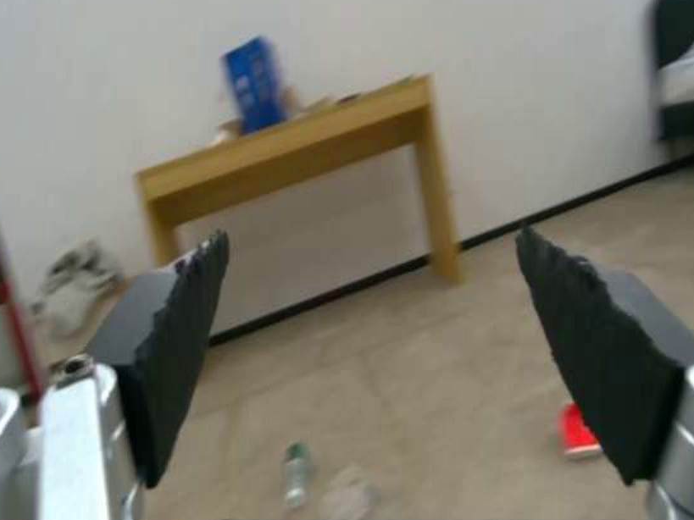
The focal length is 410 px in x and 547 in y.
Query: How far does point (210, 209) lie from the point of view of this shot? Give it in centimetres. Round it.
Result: About 218 cm.
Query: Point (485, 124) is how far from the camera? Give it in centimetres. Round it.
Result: I'd say 246 cm.
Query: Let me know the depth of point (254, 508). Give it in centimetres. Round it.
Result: Looks like 108 cm.
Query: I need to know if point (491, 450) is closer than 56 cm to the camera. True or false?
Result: false
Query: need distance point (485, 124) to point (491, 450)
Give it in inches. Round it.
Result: Looks like 71 in.
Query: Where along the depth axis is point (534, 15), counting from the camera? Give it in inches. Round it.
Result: Approximately 96 in.
